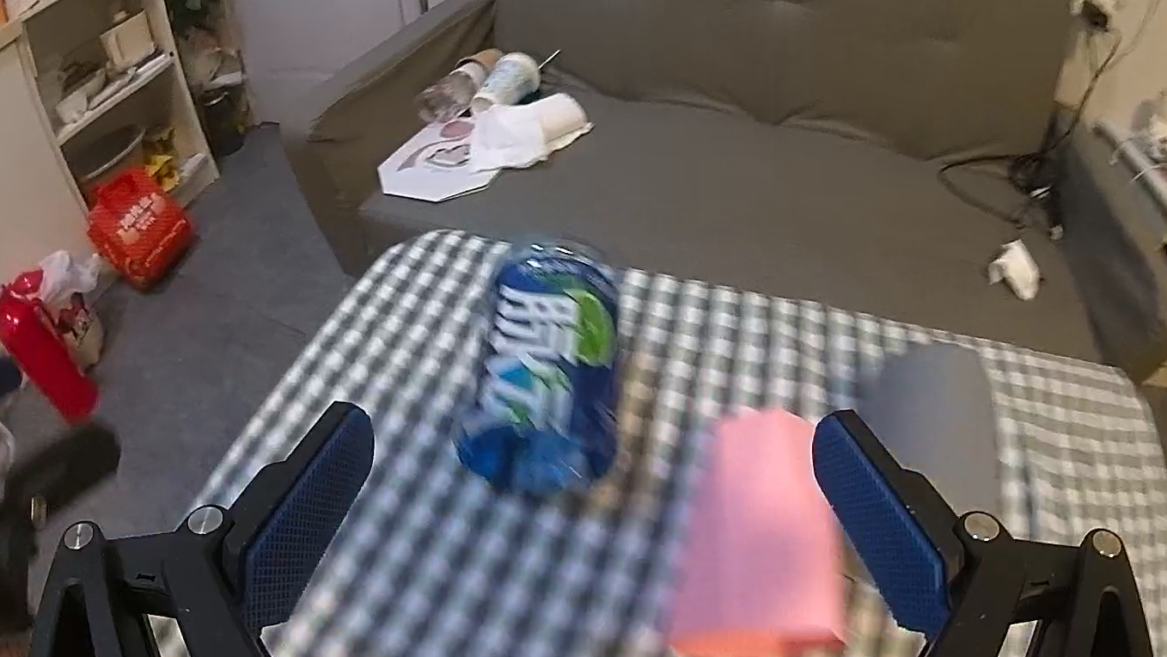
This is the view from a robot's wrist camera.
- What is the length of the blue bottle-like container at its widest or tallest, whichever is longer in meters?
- 0.119 m
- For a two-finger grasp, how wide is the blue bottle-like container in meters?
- 0.056 m
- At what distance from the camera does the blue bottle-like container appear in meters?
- 0.184 m
